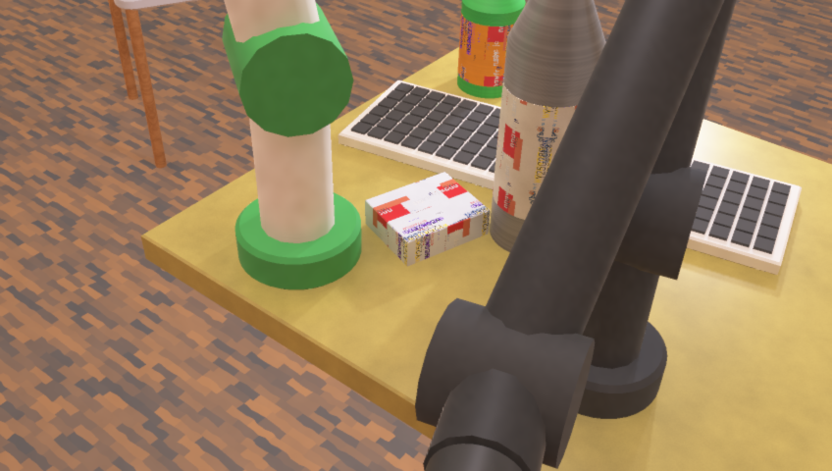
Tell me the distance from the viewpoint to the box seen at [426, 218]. 29.6 in
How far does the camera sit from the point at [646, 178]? 19.1 in
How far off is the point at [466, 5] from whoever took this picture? 36.4 in
